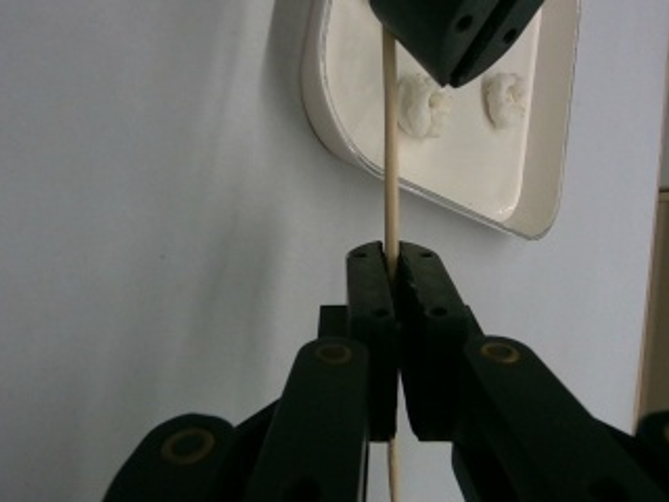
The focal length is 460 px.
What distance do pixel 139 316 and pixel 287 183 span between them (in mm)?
54

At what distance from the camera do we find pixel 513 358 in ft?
0.208

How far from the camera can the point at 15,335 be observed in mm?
91

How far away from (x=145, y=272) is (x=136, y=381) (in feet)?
0.083

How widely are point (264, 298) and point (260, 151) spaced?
4.1 cm

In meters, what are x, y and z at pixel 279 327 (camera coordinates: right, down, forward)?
(-0.016, 0.022, 0.133)

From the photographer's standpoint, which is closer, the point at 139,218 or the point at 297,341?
the point at 139,218

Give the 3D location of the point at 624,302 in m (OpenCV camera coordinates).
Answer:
(0.222, 0.039, 0.338)

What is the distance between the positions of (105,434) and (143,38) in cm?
9.0

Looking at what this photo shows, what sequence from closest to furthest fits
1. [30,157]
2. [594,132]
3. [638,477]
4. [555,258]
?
[638,477] → [30,157] → [555,258] → [594,132]

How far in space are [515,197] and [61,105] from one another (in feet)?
0.616

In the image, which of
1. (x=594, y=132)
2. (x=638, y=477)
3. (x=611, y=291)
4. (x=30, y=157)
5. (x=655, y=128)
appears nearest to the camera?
(x=638, y=477)

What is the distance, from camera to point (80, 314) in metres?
0.099

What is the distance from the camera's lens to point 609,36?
0.305 m

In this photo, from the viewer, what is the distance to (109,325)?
10.3 centimetres

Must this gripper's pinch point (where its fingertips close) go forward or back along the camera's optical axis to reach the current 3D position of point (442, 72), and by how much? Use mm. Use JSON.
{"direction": "back", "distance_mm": 35}

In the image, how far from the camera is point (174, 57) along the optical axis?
11.1 cm

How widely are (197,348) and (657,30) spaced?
46.1 cm

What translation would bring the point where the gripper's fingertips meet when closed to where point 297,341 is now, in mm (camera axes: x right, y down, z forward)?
(-24, 21, 25)

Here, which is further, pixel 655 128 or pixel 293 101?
pixel 655 128

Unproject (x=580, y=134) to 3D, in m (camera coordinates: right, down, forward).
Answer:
(0.151, -0.071, 0.273)

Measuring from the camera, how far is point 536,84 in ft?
0.741

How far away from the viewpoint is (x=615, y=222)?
1.044ft

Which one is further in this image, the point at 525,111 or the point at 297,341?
the point at 525,111

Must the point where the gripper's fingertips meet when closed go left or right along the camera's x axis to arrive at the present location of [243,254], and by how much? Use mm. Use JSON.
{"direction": "left", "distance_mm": 37}

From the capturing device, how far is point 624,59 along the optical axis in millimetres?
324

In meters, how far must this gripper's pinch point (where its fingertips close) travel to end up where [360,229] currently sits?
0.044
